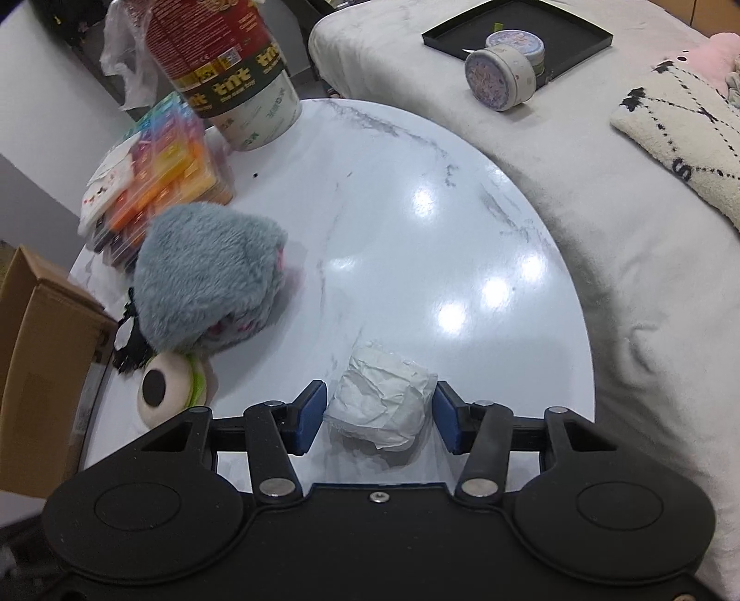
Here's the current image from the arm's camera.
If you nudge a selection box from the crumpled white paper wad to the plush on this image using arrow keys, do you press left or right?
Answer:
Left
If a robot wrongly reported which side of the crumpled white paper wad the plush is on, what did it report, right or left?
Answer:
Right
